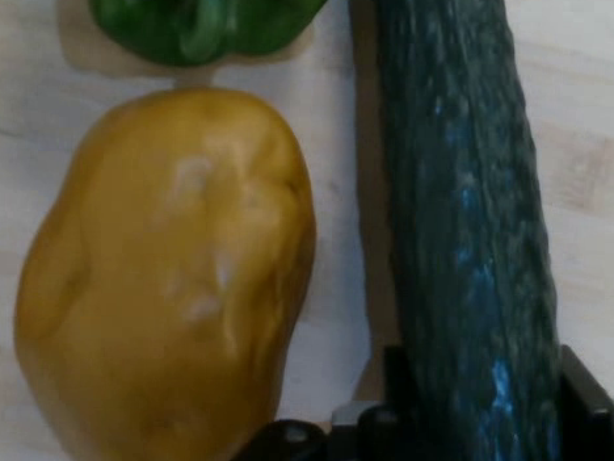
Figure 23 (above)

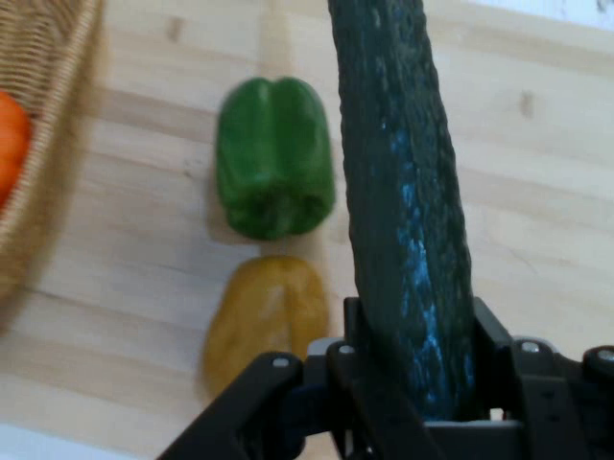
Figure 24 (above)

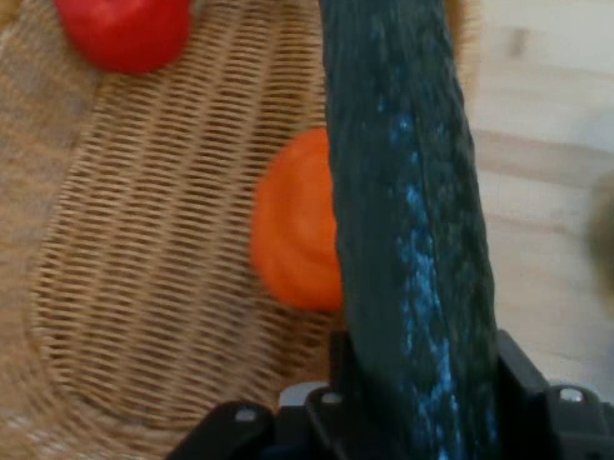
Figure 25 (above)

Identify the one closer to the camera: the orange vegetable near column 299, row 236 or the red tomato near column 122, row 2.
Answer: orange vegetable
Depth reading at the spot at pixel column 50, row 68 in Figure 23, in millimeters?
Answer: 226
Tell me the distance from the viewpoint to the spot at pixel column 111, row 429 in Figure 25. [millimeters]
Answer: 359
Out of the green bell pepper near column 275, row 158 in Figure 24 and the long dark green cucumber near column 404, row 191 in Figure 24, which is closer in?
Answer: long dark green cucumber
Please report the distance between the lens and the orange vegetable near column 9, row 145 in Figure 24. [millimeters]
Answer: 291
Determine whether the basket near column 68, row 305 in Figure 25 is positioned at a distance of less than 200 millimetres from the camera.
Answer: No.
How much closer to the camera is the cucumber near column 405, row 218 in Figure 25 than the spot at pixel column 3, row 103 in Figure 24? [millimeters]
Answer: 148
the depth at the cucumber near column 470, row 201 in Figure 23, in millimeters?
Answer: 153
